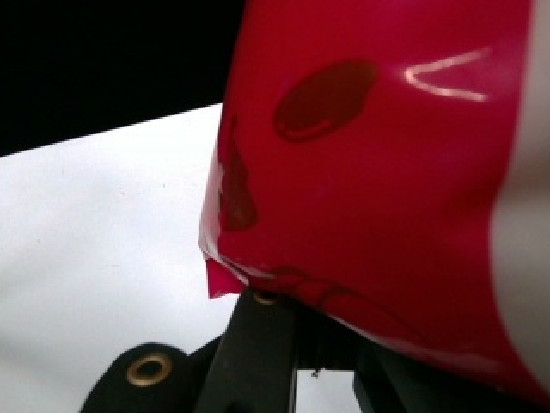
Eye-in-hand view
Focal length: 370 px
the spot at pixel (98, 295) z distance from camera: 8.4 inches
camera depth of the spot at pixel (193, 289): 8.5 inches
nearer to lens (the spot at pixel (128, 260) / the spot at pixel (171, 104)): The spot at pixel (128, 260)
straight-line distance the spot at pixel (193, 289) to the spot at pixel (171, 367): 6.4 inches
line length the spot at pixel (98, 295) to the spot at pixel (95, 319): 0.7 inches
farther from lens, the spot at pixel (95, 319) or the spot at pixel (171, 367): The spot at pixel (95, 319)
